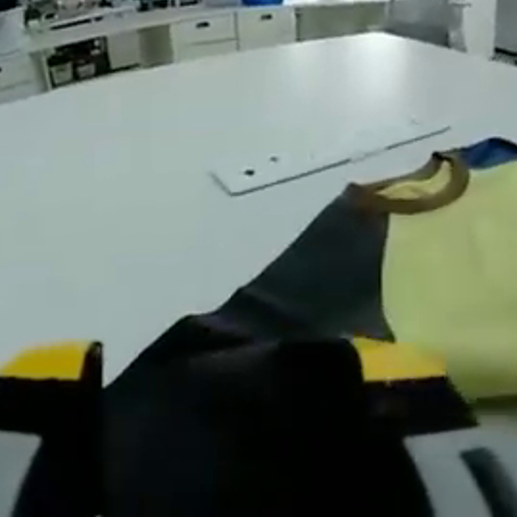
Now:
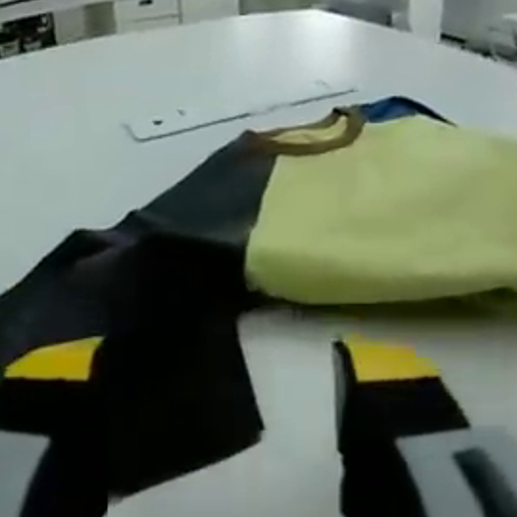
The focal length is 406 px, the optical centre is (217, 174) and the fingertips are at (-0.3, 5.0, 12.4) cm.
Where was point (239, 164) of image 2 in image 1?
[349, 225]
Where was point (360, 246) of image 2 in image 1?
[496, 325]
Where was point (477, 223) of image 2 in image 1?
out of view
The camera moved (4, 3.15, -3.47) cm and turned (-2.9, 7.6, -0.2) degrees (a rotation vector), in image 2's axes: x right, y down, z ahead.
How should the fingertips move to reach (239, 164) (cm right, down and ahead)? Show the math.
In image 1: (349, 225)
Lens distortion: too large to triangulate
Estimated depth ≈ 33.2 cm
Right of the camera = (x − centre x) × depth ÷ focal length = (239 − 217) × 33.2 ÷ 406 = 1.8 cm
Down from the camera = (y − centre y) × depth ÷ focal length = (164 − 174) × 33.2 ÷ 406 = -0.8 cm
Offset = (right, down, depth) − fingertips = (1.8, -0.8, 33.2) − (-0.3, 5.0, 12.4) = (2.1, -5.8, 20.8) cm
Between the fingers? no
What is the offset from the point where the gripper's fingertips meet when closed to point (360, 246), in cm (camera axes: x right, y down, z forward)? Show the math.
In image 1: (496, 325)
Lens distortion: too large to triangulate
Estimated depth ≈ 19.8 cm
Right of the camera ≈ 7.4 cm
Down from the camera ≈ 3.7 cm
Offset = (right, down, depth) − fingertips = (7.4, 3.7, 19.8) − (-0.3, 5.0, 12.4) = (7.7, -1.3, 7.4) cm
Between the fingers? no
